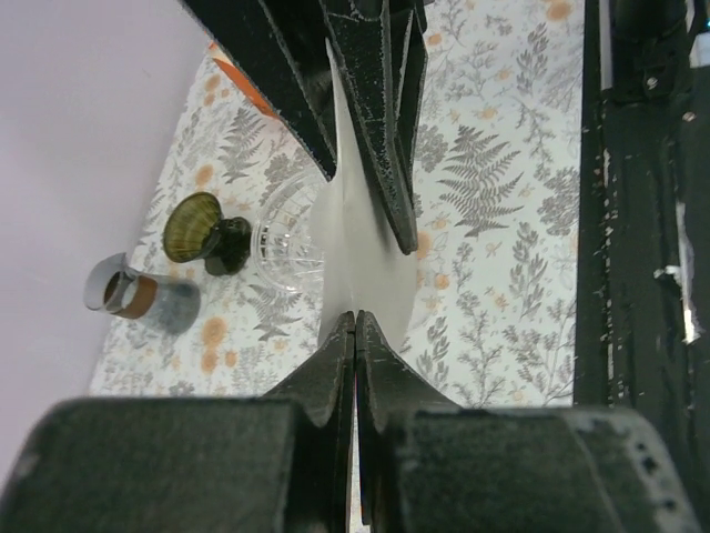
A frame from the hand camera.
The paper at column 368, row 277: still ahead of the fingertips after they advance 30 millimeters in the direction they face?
No.
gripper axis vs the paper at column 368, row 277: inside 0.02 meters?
Yes.
